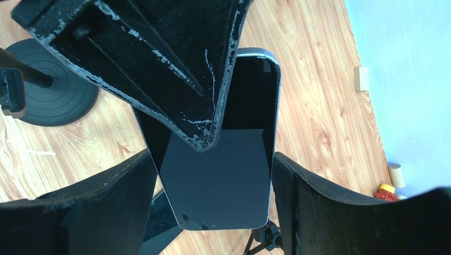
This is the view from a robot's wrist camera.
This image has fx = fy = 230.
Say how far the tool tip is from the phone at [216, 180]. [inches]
0.7in from the fingertips.

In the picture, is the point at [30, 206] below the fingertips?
Yes.

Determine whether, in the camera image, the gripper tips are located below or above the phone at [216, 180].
In the camera image, the gripper tips are above the phone at [216, 180].

